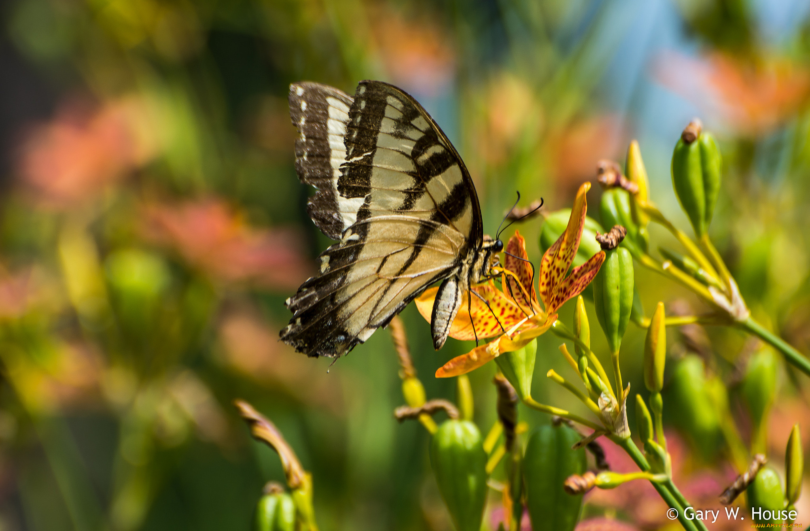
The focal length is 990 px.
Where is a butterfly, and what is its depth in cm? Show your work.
Pixel: (380, 217)
Edges: (373, 81), (387, 324)
Apparent size = sqrt((387 - 373)^2 + (324 - 81)^2) = 243 px
Actual size: about 5.9 cm
Depth = focal length * actual size / apparent size = 990 * 5.9 / 243 = 24.0 cm
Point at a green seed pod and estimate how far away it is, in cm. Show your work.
Pixel: (697, 176)
Edges: (694, 121), (699, 237)
Apparent size = sqrt((699 - 694)^2 + (237 - 121)^2) = 116 px
Actual size: about 2.3 cm
Depth = focal length * actual size / apparent size = 990 * 2.3 / 116 = 19.6 cm
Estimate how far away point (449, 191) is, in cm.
23.7
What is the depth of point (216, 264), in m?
0.334
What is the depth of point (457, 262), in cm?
24.9
